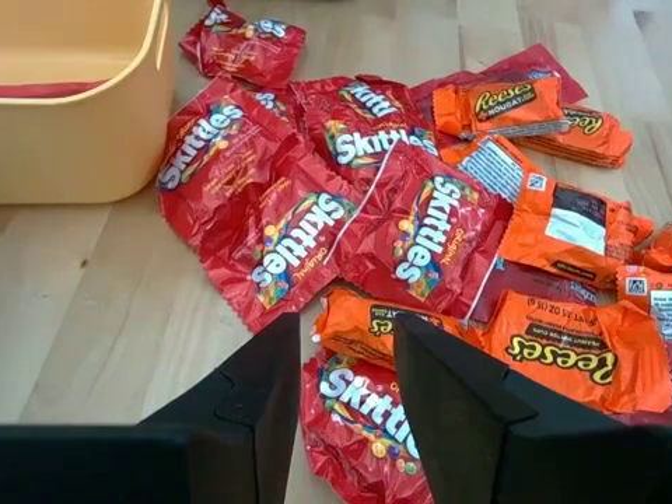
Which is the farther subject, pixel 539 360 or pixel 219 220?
pixel 219 220

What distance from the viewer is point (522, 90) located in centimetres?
26.3

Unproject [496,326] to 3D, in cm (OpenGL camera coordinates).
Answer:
(6.9, -3.3, -20.1)

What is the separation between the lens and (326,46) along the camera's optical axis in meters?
0.315

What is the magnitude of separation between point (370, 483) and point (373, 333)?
55 millimetres

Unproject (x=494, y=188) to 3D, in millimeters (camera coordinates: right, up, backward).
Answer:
(84, 34, -246)

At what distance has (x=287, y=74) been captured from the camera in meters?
0.279

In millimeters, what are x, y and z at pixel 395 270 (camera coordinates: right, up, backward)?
(27, -9, -209)

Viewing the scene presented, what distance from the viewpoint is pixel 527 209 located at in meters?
0.224

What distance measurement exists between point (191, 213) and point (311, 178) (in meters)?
0.063

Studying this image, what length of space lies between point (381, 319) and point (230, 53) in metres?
0.200

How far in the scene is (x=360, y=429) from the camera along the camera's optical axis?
174mm

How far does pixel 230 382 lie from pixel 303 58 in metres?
0.282

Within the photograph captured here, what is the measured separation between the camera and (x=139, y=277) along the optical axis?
0.211 m

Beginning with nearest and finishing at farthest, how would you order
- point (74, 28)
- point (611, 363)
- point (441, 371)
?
point (441, 371)
point (611, 363)
point (74, 28)

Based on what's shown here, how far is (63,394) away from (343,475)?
119 millimetres

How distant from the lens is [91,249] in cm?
21.6

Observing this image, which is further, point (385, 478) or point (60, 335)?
point (60, 335)

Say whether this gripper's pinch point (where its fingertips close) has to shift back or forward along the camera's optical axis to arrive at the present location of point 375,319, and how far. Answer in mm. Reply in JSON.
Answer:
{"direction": "forward", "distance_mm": 77}

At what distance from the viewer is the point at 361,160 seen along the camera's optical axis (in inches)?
9.05

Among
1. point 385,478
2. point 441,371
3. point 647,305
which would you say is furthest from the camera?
point 647,305

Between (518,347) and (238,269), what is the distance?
0.128 m

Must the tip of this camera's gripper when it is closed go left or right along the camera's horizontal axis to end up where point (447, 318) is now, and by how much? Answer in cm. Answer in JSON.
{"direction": "right", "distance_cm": 4.4}

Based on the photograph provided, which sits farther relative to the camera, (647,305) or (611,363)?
(647,305)

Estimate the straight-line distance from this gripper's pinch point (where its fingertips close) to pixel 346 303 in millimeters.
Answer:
81

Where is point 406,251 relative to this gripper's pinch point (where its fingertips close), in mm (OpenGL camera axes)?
(27, 21, -100)

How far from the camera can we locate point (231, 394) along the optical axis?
0.064 m
